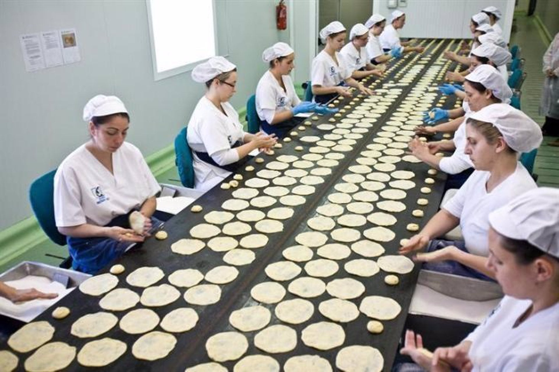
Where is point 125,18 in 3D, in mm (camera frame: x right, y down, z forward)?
(-1430, -1555, 4133)

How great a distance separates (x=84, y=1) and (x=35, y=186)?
2.22 meters

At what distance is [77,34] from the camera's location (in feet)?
11.9

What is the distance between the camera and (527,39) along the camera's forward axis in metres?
14.4

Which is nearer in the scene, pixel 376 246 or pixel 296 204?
pixel 376 246

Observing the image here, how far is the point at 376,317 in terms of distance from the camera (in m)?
1.43

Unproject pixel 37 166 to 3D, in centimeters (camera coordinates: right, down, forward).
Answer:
(-188, -15, 346)

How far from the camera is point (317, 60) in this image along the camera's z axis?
176 inches

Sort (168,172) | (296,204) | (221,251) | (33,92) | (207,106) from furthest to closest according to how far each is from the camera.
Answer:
1. (168,172)
2. (33,92)
3. (207,106)
4. (296,204)
5. (221,251)

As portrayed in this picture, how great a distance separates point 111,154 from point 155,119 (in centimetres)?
271

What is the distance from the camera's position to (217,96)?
2.79m

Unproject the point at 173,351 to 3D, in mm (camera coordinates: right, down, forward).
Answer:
(-312, 488, 1315)

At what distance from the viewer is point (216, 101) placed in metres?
2.80

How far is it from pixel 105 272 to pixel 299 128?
1.97 m

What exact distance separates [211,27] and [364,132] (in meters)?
3.29

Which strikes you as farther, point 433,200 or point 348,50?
point 348,50

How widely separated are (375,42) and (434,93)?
219 cm

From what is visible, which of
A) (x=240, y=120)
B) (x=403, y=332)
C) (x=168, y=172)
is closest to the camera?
(x=403, y=332)

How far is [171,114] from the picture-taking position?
5.05m

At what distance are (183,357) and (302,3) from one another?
7.43 m

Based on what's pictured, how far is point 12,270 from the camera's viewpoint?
6.23 ft

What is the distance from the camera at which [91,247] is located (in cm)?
206

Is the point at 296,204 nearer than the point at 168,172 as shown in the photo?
Yes
